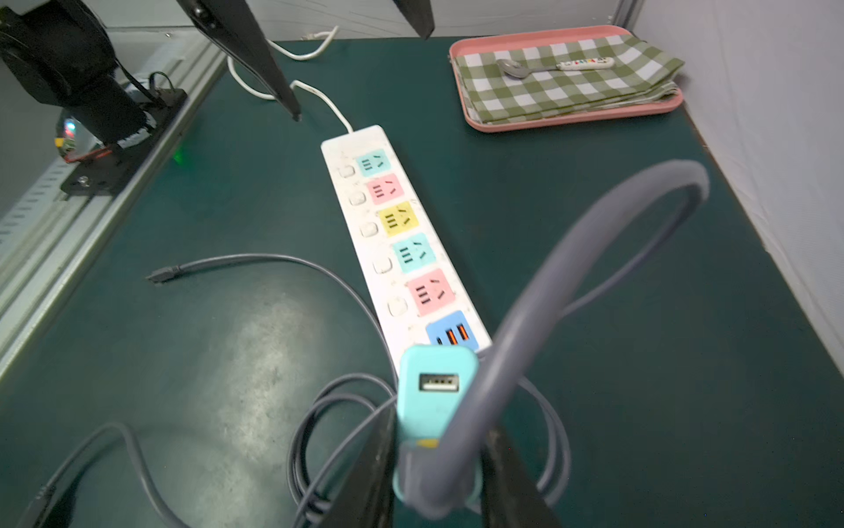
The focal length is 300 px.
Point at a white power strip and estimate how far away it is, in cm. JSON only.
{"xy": [426, 312], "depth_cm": 25.3}
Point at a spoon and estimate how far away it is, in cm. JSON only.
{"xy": [508, 64], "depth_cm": 47.0}
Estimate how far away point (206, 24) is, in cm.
15.5
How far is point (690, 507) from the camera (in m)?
0.215
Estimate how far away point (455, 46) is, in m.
0.504
